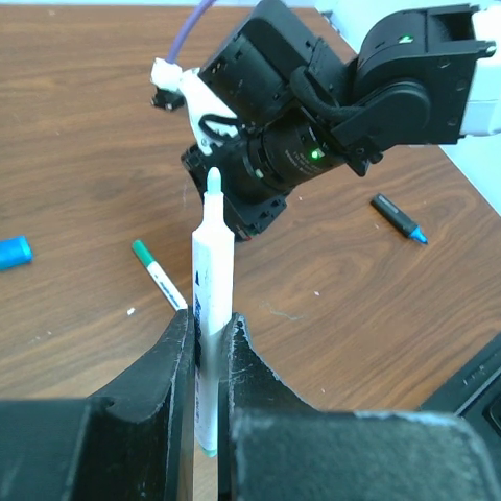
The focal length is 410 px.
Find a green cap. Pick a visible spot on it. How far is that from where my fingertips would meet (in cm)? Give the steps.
Where the fingertips would meet: pixel (211, 321), depth ≈ 14.8 cm
Green cap: pixel (140, 249), depth ≈ 41.6 cm
Forward = object depth − fingertip depth = 41.6 − 14.8 = 26.8 cm
Right of the fingertips ≈ -8.8 cm
Down from the fingertips ≈ -2.8 cm
Distance = √(forward² + right² + down²) = √(26.8² + (-8.8)² + (-2.8)²) = 28.3 cm
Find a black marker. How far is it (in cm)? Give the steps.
Position in the image: (407, 227)
Opposite edges: (373, 197), (426, 243)
Size in the image = √((426 − 373)² + (243 − 197)²) = 70 px
Actual size ≈ 9.9 cm
Distance = focal length × actual size / size in the image = 410 × 9.9 / 70 = 58.0 cm
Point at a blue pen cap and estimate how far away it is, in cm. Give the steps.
Position in the image: (10, 253)
Opposite edges: (7, 240), (15, 265)
Size in the image = √((15 − 7)² + (265 − 240)²) = 26 px
Actual size ≈ 2.4 cm
Distance = focal length × actual size / size in the image = 410 × 2.4 / 26 = 37.8 cm
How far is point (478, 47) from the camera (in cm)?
21.2
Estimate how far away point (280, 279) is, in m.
0.47
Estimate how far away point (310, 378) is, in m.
0.42
